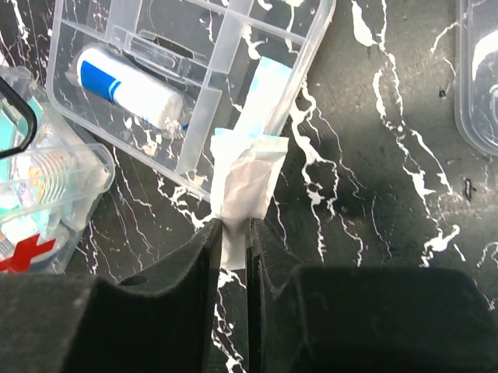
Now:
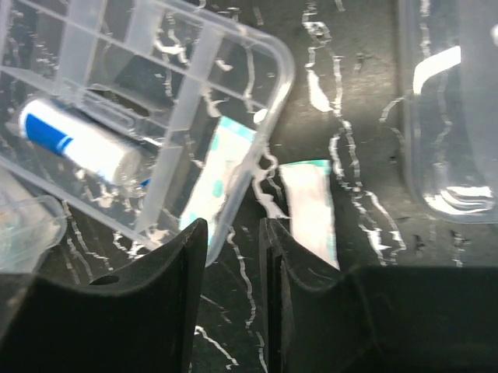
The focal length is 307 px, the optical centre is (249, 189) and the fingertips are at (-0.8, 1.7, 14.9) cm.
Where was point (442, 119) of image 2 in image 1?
out of view
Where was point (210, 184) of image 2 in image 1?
[248, 127]
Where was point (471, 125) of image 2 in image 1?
out of view
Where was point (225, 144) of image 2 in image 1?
[263, 86]
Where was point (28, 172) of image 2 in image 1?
[83, 120]
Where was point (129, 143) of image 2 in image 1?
[172, 88]
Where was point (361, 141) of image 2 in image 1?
[406, 76]
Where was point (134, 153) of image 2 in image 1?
[176, 97]
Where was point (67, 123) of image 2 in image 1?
[116, 68]
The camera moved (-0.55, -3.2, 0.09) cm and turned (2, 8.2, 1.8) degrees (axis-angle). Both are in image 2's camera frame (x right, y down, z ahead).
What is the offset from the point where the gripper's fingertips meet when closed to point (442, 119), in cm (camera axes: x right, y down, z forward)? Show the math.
Same point in image 1: out of view, so can't triangulate
Depth ≈ 17.3 cm
Right of the camera = (x - centre x) × depth / focal length = (442 - 249) × 17.3 / 307 = 10.9 cm
Down from the camera = (y - centre y) × depth / focal length = (119 - 189) × 17.3 / 307 = -3.9 cm
From the fingertips = (right, down, depth) - fingertips = (10.9, -3.9, 17.3) - (-0.8, 1.7, 14.9) = (11.7, -5.6, 2.4) cm
Between the fingers? no
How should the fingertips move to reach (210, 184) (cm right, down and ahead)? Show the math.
Same point in image 1: (248, 127)
Lens distortion: small
Without the rotation = (248, 127) rotated by (-2, -8.2, -1.8) degrees = (202, 138)
Shift in y = 138 - 184 = -46 px
Pixels from centre = 138 - 189 = -51 px
Depth = (focal length × move down - pixels from centre × move ahead) / shift = (307 × (-3.2) - (-51) × 0.09) / (-46) = (-982.4 - (-4.59)) / (-46) = -977.81 / (-46) = 21.3 cm
Right of the camera = (x - centre x) × depth / focal length = (210 - 249) × 21.3 / 307 = -2.7 cm
Down from the camera = (y - centre y) × depth / focal length = (184 - 189) × 21.3 / 307 = -0.3 cm
From the fingertips = (right, down, depth) - fingertips = (-2.7, -0.3, 21.3) - (-0.8, 1.7, 14.9) = (-1.9, -2.0, 6.4) cm
Between the fingers? no
